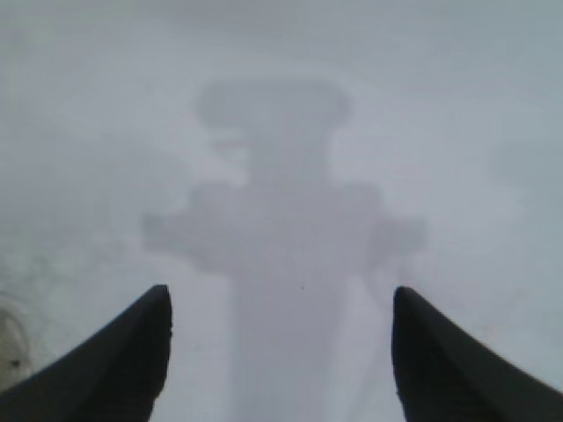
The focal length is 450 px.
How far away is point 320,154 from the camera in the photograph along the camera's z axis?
27.7cm

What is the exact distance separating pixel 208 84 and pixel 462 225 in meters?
0.179

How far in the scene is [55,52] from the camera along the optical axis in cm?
27.0

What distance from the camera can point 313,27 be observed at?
270 mm

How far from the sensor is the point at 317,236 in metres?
0.282

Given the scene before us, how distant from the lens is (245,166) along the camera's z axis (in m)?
0.277

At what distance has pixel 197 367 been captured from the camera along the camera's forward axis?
0.948 ft

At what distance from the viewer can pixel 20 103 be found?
272 mm

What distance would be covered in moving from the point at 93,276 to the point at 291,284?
0.405 ft

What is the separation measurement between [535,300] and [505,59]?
0.495 feet

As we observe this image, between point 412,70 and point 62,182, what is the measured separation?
223 mm

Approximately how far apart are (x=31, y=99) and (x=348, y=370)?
257 millimetres

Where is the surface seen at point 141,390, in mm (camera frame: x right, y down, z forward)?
(-31, 41, 98)

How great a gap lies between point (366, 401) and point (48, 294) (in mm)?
212

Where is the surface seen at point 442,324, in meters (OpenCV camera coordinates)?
(0.035, 0.027, 0.099)

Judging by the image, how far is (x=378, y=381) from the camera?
0.291m

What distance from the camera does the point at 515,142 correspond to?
0.913ft

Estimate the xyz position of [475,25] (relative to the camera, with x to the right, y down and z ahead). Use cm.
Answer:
(11.4, -10.6, 27.1)
